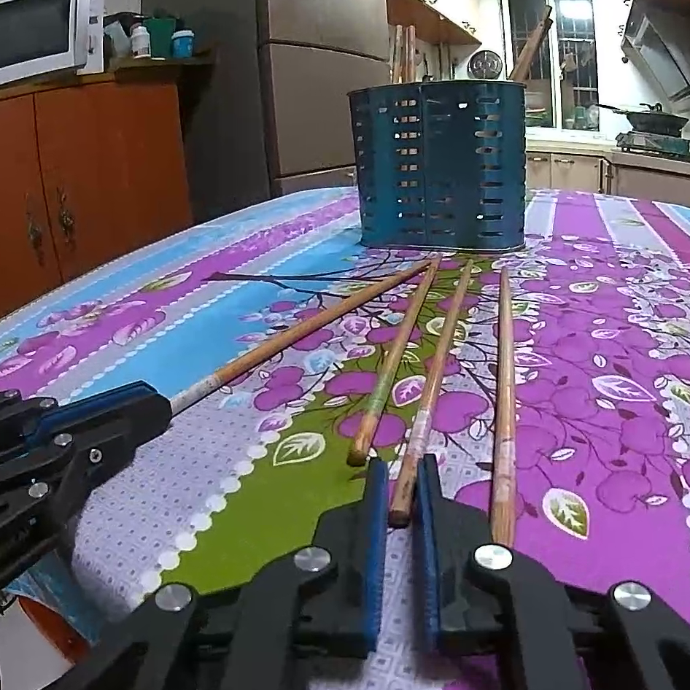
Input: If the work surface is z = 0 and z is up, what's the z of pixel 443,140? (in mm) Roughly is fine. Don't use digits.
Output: Ninety-one millimetres.
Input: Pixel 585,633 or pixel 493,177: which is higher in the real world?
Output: Pixel 493,177.
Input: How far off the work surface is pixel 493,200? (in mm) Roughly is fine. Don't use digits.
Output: Forty-three millimetres.
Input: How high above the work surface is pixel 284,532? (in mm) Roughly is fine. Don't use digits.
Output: Zero millimetres.
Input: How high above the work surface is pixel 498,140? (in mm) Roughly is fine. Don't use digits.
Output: Ninety-one millimetres.
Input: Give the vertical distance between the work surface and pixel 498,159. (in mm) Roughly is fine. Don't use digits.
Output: Seventy-six millimetres.
